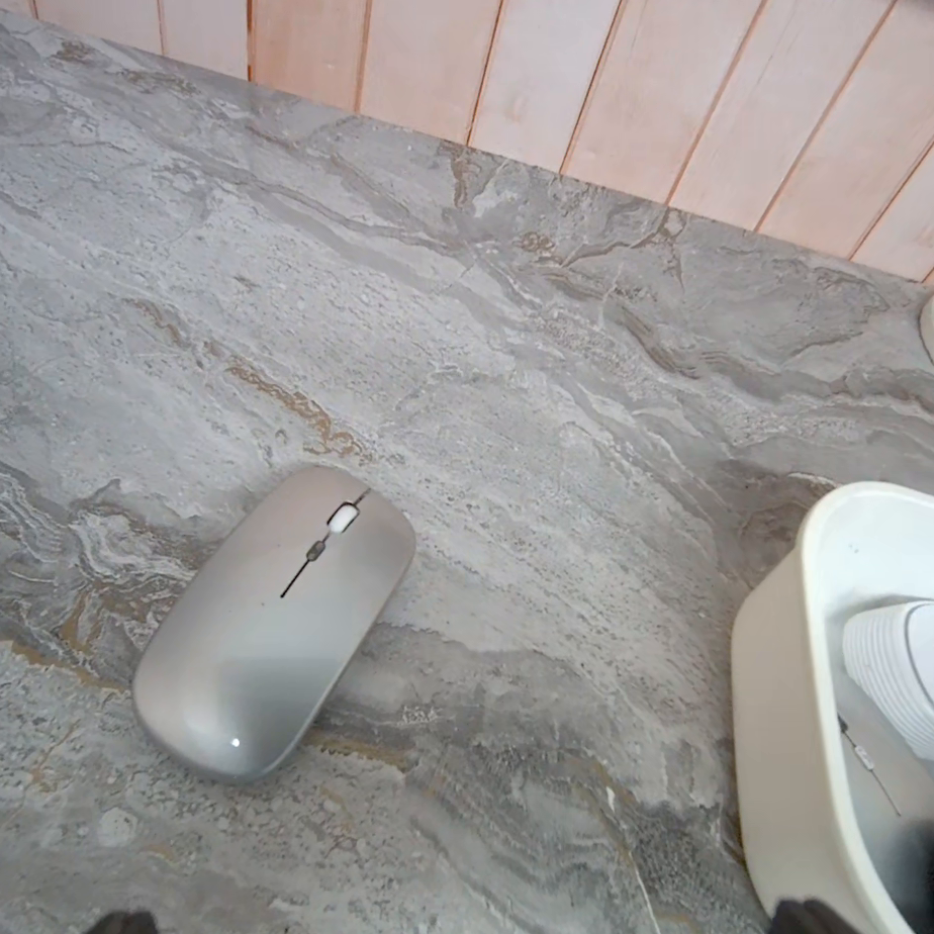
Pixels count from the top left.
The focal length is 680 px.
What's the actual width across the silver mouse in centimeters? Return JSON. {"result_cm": 5.5}
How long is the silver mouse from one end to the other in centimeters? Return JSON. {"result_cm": 10.4}
